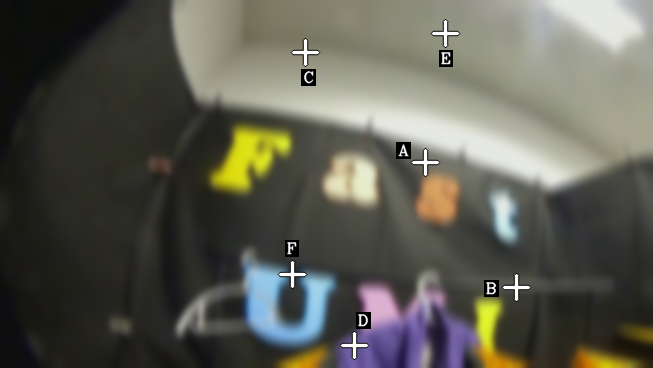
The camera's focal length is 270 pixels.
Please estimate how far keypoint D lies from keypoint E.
Approx. 238.8 cm.

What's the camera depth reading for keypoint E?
Approx. 169.8 cm.

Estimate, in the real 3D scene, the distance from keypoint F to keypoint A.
Approx. 83.1 cm.

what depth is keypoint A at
Approx. 118.9 cm.

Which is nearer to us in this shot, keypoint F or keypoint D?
Keypoint D.

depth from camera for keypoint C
Approx. 228.0 cm.

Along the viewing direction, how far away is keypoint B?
Approx. 34.0 cm.

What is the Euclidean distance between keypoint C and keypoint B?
Approx. 263.6 cm.

